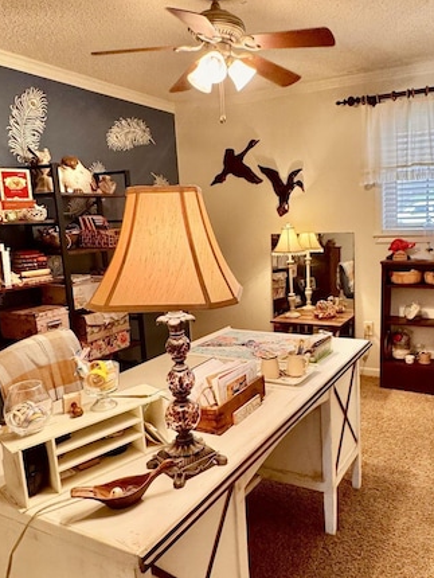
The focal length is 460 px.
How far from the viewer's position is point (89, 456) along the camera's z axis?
1253 mm

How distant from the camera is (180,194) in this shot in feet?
3.78

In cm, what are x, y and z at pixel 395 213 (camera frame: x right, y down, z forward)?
(145, -61, 355)

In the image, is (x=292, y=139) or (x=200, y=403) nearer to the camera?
(x=200, y=403)

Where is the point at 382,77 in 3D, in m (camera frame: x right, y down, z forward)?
(1.31, -1.65, 3.46)

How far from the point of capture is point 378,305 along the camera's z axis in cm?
372

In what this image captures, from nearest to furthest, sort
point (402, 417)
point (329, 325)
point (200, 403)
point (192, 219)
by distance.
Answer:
point (192, 219)
point (200, 403)
point (402, 417)
point (329, 325)

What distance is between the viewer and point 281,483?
227 centimetres

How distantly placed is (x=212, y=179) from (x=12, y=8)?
2.18 meters

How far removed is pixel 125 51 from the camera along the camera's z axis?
228 cm

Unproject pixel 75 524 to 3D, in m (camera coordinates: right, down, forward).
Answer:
(-0.29, 0.51, 1.06)

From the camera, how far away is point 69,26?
111 inches

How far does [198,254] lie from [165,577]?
0.74m

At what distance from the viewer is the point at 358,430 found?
2.23 meters

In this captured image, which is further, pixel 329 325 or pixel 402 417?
pixel 329 325

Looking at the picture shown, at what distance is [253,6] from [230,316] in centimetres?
287

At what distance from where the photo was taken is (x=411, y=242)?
3480 millimetres

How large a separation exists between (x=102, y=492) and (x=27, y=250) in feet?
8.40

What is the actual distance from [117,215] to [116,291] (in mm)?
3068

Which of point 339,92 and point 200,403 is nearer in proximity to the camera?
point 200,403

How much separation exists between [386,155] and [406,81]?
0.56 metres

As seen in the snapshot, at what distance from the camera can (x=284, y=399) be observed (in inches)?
62.3

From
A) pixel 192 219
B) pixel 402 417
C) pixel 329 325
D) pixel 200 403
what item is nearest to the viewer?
pixel 192 219
